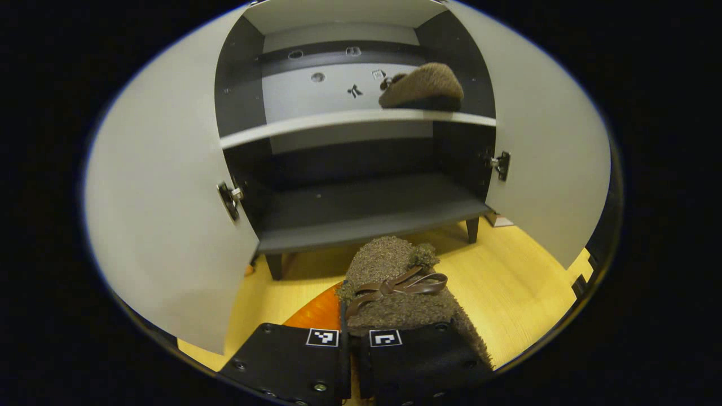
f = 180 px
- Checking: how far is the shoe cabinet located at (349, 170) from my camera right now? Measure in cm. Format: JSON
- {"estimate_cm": 49.9}
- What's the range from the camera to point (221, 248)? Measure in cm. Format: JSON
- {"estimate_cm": 15.2}
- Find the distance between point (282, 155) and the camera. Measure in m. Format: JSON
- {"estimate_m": 0.451}
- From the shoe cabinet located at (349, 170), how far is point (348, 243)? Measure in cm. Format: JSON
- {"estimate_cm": 30.0}
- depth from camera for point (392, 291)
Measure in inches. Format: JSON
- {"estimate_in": 4.3}
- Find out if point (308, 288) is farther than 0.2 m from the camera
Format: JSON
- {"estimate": true}
